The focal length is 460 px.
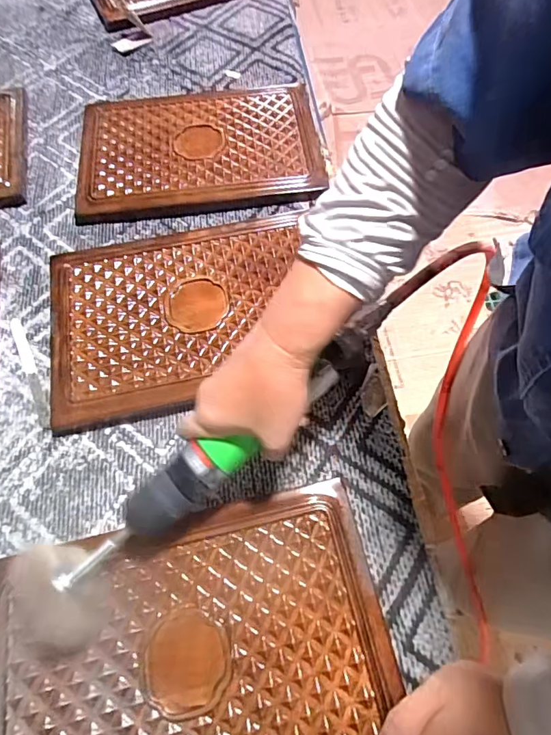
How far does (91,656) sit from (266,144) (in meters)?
0.583

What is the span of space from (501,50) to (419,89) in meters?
0.048

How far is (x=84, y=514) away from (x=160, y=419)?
0.108 m

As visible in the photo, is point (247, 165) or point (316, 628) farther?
point (247, 165)

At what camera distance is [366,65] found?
2.124 m

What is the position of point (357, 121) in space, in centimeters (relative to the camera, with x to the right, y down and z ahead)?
(34.2, -102.4, 186.1)

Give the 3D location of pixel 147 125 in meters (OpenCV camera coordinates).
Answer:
(-0.177, -0.335, 0.616)

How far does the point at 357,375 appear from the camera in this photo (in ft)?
1.565

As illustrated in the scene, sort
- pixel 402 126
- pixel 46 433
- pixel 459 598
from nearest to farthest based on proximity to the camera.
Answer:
pixel 402 126 → pixel 46 433 → pixel 459 598

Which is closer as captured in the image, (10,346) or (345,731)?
(345,731)

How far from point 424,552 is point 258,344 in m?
0.242

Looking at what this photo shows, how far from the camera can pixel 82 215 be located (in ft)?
1.822

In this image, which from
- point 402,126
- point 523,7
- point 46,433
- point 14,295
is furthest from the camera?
point 14,295

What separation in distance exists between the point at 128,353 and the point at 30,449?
13.0 cm

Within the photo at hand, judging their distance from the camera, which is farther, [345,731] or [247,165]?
[247,165]

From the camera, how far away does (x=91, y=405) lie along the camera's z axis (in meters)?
0.443

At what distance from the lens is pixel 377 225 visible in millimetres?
289

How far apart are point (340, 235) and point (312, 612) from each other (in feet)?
0.958

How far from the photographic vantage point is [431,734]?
1.078 ft

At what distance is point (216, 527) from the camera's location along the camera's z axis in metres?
0.398

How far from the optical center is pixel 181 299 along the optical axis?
1.606 ft

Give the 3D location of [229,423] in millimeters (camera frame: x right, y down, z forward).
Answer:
(-34, 40, 337)

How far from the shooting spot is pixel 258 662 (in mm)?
362
